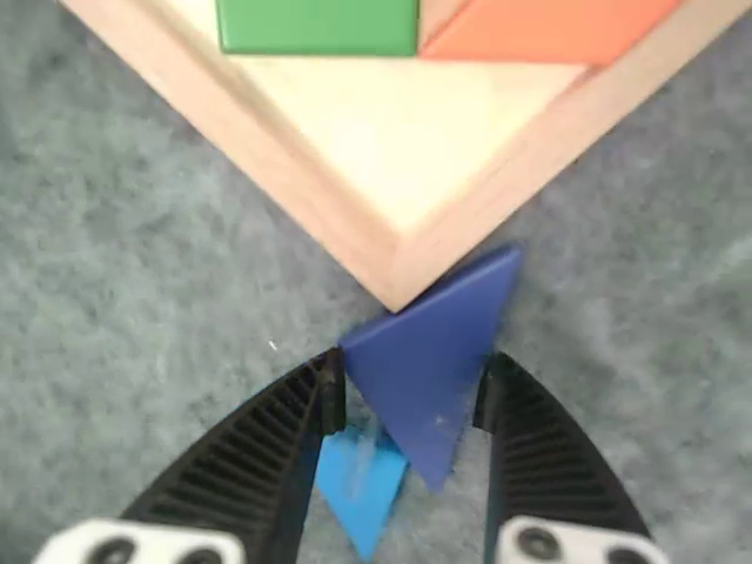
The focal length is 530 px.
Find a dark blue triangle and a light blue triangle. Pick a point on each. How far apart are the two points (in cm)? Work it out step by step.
Dark blue triangle: pixel (429, 354), depth ≈ 12.1 cm
Light blue triangle: pixel (358, 482), depth ≈ 13.5 cm
Gap across the image ≈ 3.8 cm
Depth gap = 13.5 - 12.1 = 1.4 cm
Total distance = √(gap across the image² + depth gap²) = √(3.8² + 1.4²) = 4.0 cm
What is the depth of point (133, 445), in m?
0.141
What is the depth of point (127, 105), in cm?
10.7
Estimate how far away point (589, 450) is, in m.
0.092
